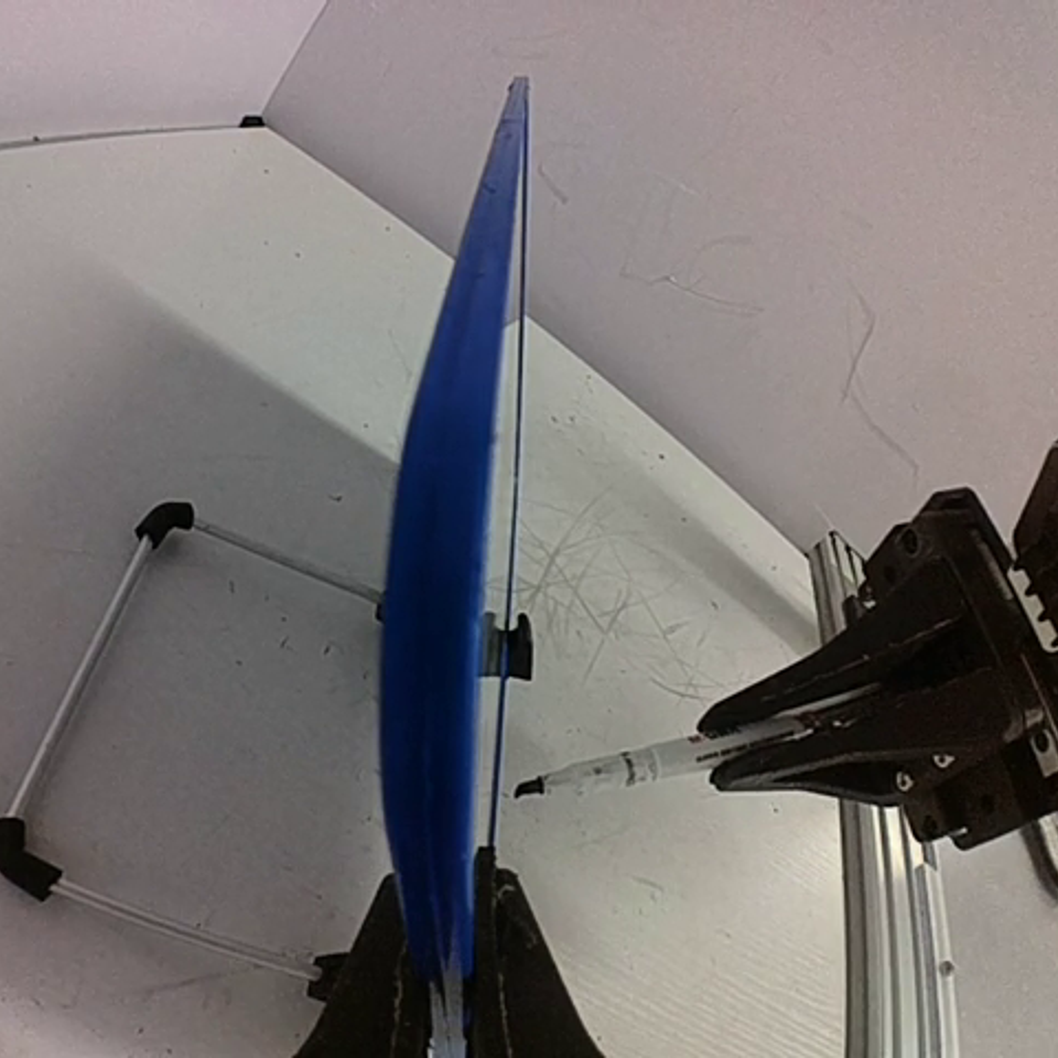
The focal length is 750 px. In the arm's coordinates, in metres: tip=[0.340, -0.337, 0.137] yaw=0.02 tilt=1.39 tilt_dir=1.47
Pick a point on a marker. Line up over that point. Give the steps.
Marker: pixel (697, 754)
Going straight down, the gripper lands at: (203, 1035)
Gap right in the picture ≈ 0.083 m
Gap up in the picture ≈ 0.062 m
Picture right, in the arm's axes = (cos(yaw), sin(yaw)) = (cos(0.02), sin(0.02)) = (1.000, 0.020)
Picture up, in the arm's axes = (-sin(yaw), cos(yaw)) = (-0.020, 1.000)
Move = gap right * picture right + gap up * picture up = 0.083 * (1.000, 0.020) + 0.062 * (-0.020, 1.000) = (0.082, 0.064) m
New position = tip + move = (0.340, -0.337) + (0.082, 0.064) = (0.422, -0.273) m
Distance to move = sqrt(0.082^2 + 0.064^2) = 0.104 m
Lined up before moving (within 0.02 m)? 0.104 >= 0.02, so no
